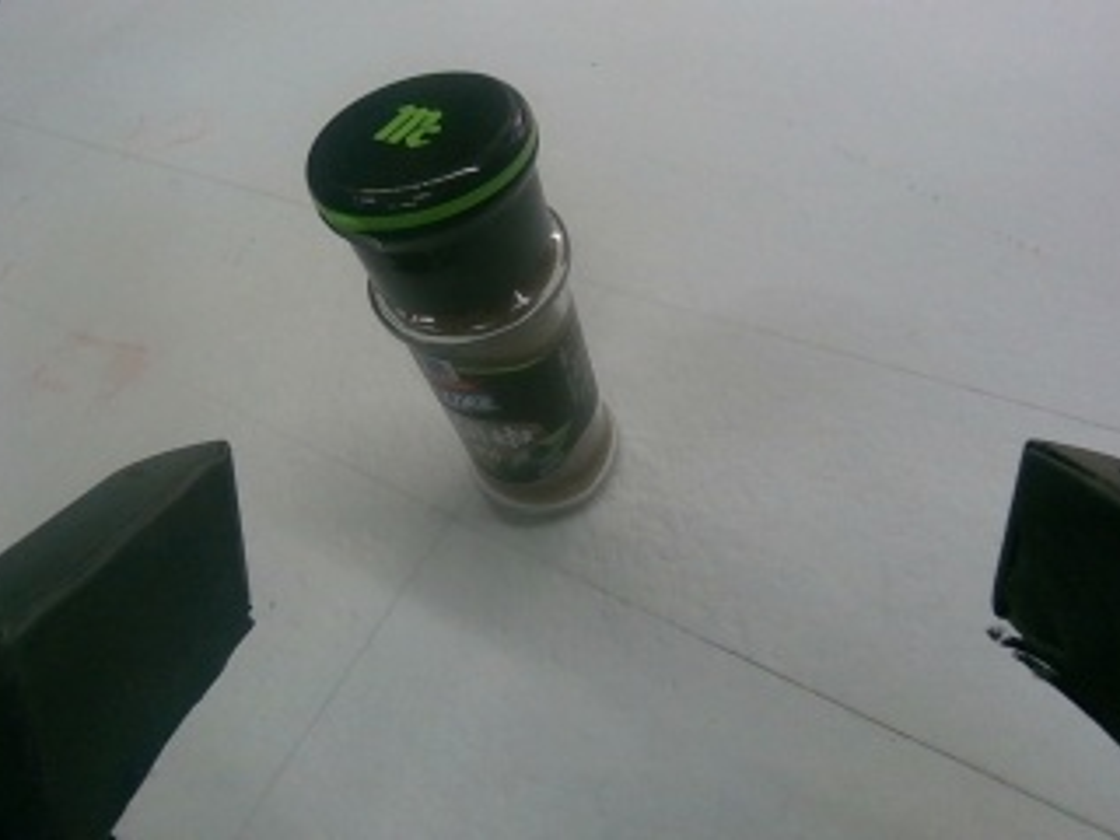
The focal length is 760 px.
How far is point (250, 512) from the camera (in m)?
0.229
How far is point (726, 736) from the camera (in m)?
0.166
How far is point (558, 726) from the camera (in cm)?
17.5
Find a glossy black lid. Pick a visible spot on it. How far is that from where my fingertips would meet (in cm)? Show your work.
Where the fingertips would meet: at (607, 478), depth ≈ 11.2 cm
Glossy black lid: at (428, 148), depth ≈ 12.4 cm
Forward = object depth − fingertip depth = 12.4 − 11.2 = 1.2 cm
Right of the fingertips ≈ -2.8 cm
Down from the fingertips ≈ -5.3 cm
Straight-line distance = √(forward² + right² + down²) = √(1.2² + (-2.8)² + (-5.3)²) = 6.1 cm
